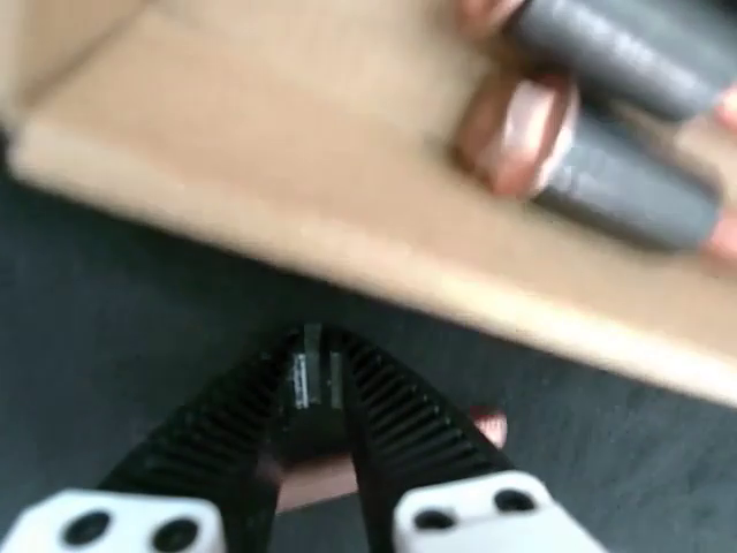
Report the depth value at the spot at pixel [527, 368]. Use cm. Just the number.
13.8

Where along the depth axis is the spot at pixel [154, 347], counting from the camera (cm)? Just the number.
14.5

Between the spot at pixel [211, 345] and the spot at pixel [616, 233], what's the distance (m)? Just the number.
0.104

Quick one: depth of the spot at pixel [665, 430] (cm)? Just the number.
14.6

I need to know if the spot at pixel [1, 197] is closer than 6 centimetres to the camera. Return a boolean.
False

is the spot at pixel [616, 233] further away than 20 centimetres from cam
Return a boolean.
False

